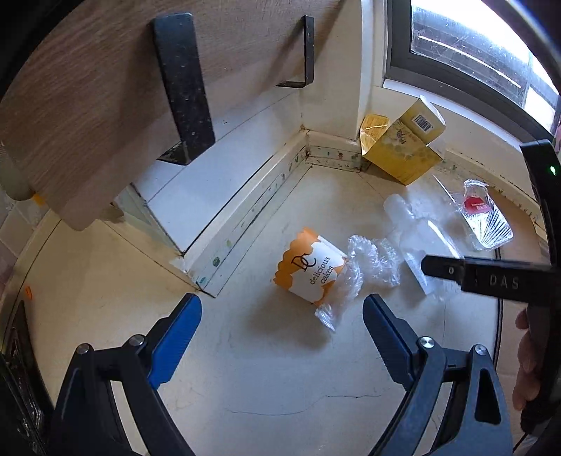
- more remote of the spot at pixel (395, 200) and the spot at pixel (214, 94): the spot at pixel (395, 200)
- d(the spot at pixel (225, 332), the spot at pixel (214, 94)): 7.7 in
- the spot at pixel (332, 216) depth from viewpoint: 10.1 in
